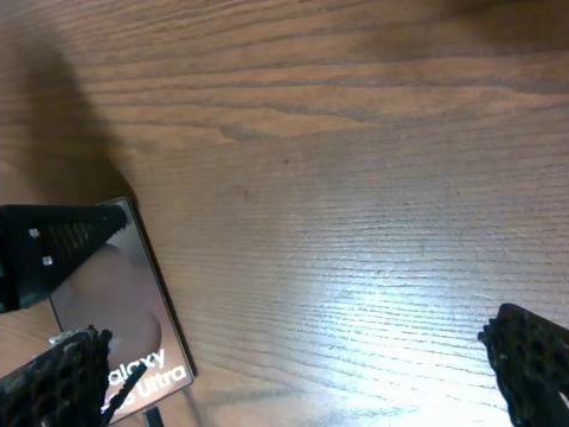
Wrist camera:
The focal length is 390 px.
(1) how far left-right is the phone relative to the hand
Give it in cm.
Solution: 14.0cm left or so.
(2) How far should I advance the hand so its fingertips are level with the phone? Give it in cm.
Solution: Still 17.8cm.
